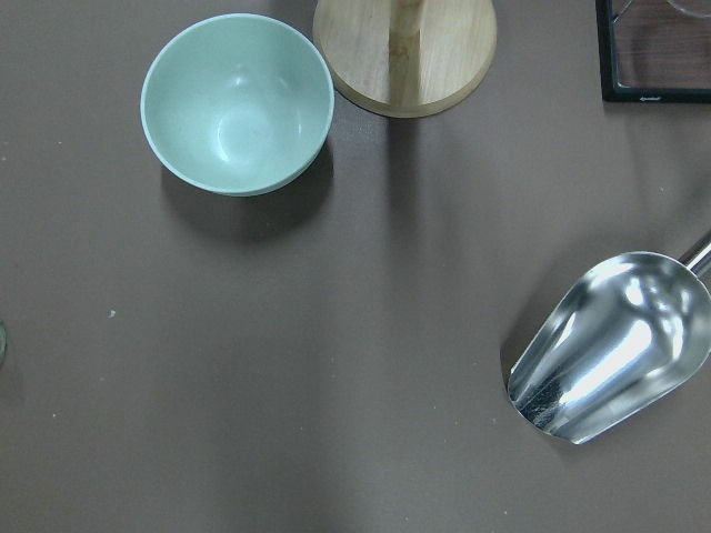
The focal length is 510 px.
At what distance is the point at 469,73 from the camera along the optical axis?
1.349 ft

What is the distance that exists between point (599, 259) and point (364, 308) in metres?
0.185

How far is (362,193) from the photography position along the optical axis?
1.326 feet

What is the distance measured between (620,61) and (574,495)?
13.39 inches

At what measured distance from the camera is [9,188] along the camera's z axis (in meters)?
0.405

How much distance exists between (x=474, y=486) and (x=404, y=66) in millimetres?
325

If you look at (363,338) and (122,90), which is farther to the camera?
(122,90)

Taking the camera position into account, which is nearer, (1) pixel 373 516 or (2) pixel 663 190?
(1) pixel 373 516

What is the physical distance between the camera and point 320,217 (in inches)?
15.79

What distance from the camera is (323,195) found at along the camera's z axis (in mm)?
404

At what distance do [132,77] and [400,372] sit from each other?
12.62 inches

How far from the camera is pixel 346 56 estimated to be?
41.3 cm

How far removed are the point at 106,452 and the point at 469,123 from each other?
0.372 meters

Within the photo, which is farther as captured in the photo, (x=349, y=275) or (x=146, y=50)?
(x=146, y=50)

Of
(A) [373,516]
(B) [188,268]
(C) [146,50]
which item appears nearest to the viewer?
(A) [373,516]

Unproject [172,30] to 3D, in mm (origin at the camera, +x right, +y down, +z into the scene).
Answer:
(-153, -195, 427)

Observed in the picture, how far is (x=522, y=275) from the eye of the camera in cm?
39.4

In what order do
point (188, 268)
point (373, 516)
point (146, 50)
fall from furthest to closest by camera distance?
point (146, 50) → point (188, 268) → point (373, 516)

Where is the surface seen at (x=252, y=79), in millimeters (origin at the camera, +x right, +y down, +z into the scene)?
(-81, -145, 401)

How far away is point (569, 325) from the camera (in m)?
0.363

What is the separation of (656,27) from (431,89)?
7.77 inches

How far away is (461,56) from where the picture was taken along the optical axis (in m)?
0.413

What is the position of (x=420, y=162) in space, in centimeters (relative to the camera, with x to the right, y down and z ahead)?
(5.1, -8.1, 40.9)
